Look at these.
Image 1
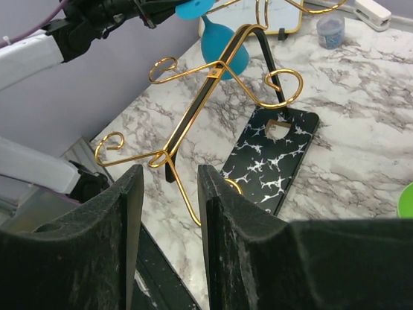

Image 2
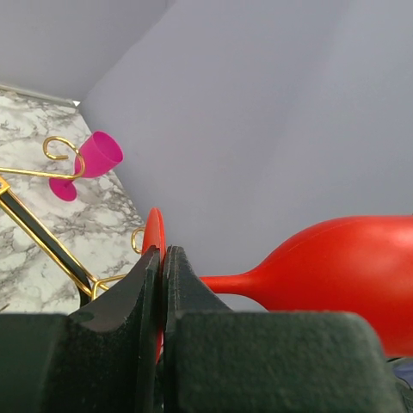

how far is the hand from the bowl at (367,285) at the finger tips ~99 mm.
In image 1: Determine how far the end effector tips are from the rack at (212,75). ~268 mm.
